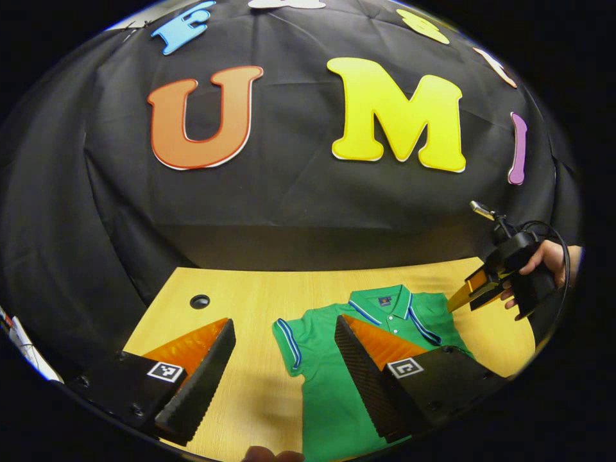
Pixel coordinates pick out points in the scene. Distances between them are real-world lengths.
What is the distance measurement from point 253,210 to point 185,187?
171 millimetres

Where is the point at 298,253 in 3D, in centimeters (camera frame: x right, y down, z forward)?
(-2.3, 6.6, 51.8)

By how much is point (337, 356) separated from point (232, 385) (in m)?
0.20

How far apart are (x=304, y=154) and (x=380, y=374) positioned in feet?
1.32

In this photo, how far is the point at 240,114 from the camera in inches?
13.22

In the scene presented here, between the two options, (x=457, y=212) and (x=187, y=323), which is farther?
(x=457, y=212)

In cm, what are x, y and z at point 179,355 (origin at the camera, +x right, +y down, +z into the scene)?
(-6.6, 7.6, 7.3)

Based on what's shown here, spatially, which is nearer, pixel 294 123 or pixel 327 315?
pixel 294 123

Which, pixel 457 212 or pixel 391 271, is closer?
pixel 457 212

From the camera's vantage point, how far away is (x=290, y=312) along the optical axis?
43.0cm

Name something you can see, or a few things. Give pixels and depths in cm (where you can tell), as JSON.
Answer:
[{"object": "shirt", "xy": [326, 398]}, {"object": "spread sleeve", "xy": [289, 344], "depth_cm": 33.0}]

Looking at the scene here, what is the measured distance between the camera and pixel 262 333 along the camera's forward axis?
14.44 inches

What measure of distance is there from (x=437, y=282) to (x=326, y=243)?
0.36 metres

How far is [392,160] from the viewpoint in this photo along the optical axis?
0.38 m

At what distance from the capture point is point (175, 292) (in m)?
0.43

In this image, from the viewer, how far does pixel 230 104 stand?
32.2 centimetres

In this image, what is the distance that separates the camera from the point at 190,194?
1.324ft

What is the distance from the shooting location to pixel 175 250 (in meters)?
0.49
